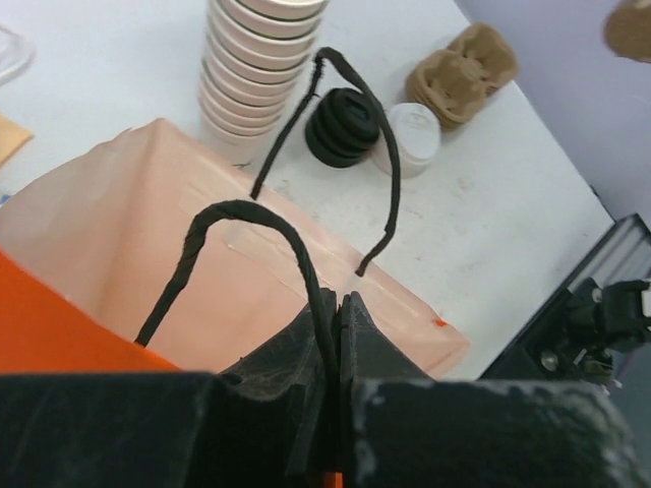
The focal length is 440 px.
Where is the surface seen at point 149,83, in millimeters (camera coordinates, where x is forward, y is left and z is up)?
(545, 211, 193)

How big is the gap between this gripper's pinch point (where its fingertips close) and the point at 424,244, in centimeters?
48.3

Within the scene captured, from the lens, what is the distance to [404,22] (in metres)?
0.734

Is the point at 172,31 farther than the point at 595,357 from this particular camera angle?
No

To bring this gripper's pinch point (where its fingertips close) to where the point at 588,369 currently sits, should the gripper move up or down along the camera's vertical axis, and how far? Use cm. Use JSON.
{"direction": "down", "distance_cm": 16.9}

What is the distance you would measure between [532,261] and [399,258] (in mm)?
242

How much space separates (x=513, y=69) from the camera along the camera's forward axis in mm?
683

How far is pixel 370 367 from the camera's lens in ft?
0.268

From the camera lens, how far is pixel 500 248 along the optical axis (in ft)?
2.160

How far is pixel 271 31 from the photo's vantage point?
12.46 inches

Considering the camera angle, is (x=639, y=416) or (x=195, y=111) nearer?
(x=195, y=111)

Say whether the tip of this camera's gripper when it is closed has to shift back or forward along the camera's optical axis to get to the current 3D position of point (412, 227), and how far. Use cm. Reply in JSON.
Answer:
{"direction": "forward", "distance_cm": 46.6}

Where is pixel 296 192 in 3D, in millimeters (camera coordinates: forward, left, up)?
(570, 36, 65)

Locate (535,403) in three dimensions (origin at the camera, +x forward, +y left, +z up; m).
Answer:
(0.031, -0.016, -0.012)

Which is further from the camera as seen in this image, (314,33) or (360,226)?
(360,226)

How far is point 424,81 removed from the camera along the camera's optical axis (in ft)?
2.071

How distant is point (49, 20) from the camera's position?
0.527 m

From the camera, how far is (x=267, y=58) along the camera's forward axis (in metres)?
0.340

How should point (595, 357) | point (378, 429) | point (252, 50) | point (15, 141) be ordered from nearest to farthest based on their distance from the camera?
1. point (378, 429)
2. point (252, 50)
3. point (15, 141)
4. point (595, 357)

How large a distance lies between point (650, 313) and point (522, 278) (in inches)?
7.08

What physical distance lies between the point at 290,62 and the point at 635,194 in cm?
73.8

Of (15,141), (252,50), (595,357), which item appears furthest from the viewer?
(595,357)

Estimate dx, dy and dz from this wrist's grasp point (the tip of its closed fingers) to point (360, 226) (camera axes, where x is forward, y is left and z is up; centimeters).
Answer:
(43.7, -4.2, 4.2)

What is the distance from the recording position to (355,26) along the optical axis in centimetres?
69.2

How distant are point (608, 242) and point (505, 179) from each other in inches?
9.36

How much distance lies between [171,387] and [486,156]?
2.437 feet

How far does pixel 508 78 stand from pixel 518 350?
1.374 feet
